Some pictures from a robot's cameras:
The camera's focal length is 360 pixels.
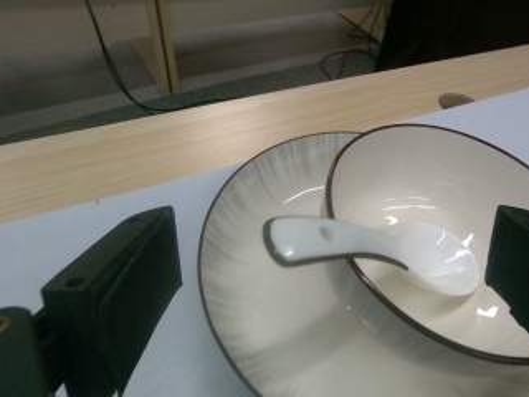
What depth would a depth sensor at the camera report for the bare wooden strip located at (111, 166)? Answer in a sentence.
It's 28.0cm away.
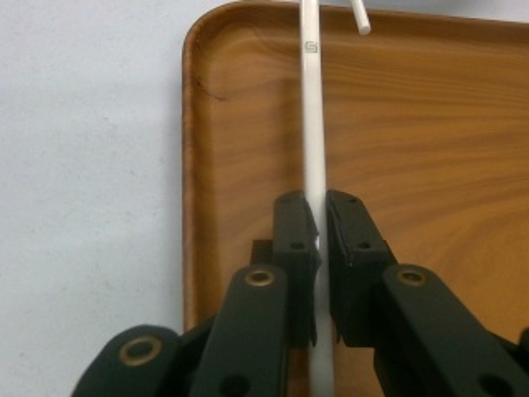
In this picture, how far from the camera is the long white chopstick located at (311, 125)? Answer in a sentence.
Its depth is about 10.3cm.
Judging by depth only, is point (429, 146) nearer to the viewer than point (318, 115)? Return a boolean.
False
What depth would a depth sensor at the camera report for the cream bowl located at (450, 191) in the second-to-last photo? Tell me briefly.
Approximately 18.1cm.
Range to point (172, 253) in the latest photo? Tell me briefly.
Depth: 11.1cm.
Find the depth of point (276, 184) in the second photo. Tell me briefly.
Looks like 12.3cm.
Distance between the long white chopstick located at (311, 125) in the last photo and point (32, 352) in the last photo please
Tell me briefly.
Straight line: 9.6cm.
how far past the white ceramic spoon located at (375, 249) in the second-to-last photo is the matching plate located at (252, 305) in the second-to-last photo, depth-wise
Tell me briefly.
Looks like 5.4cm.
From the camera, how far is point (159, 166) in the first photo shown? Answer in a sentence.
The camera is 28.3cm from point (159, 166) in the first photo shown.
